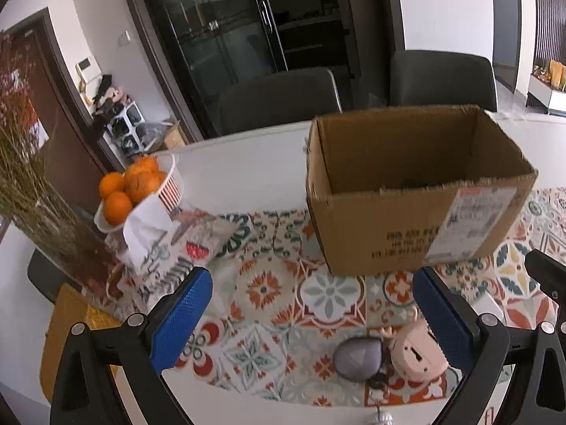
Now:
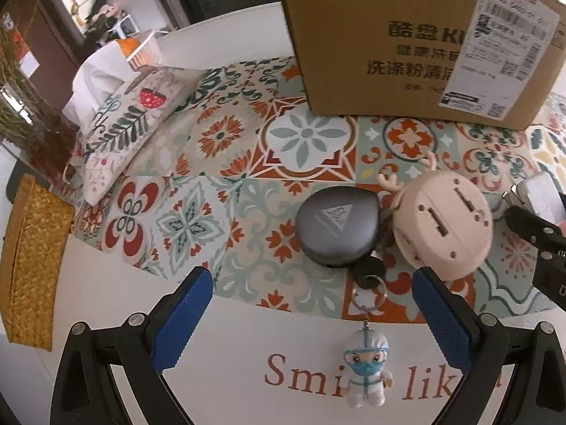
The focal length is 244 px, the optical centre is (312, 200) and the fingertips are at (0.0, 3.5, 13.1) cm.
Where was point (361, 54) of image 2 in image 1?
[367, 249]
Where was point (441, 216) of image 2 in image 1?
[418, 350]
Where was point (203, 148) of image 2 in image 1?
[251, 299]
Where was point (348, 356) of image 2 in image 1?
out of view
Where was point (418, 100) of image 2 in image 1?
[407, 262]
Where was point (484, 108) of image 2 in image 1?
[456, 256]
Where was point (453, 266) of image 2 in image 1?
[426, 375]
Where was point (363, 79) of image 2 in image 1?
[368, 259]
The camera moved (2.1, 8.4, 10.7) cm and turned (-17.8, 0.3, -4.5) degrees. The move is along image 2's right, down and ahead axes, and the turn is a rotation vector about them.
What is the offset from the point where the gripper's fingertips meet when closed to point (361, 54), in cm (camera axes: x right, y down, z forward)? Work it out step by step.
Match in image 1: (367, 249)
Lens distortion: too large to triangulate
Depth ≈ 15.3 cm
Right of the camera ≈ 3.6 cm
Down from the camera ≈ -10.7 cm
Offset = (right, down, depth) - fingertips = (3.6, -10.7, 15.3) - (0.0, 3.5, 13.1) = (3.6, -14.2, 2.2) cm
Would closing now pinch that exact spot? no
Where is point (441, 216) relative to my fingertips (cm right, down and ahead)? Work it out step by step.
Match in image 1: (418, 350)
Lens distortion: too large to triangulate
Depth ≈ 12.9 cm
Right of the camera ≈ 7.6 cm
Down from the camera ≈ 1.0 cm
Offset = (right, down, depth) - fingertips = (7.6, 1.0, 12.9) - (0.0, 3.5, 13.1) = (7.6, -2.5, -0.2) cm
Would closing now pinch that exact spot? no
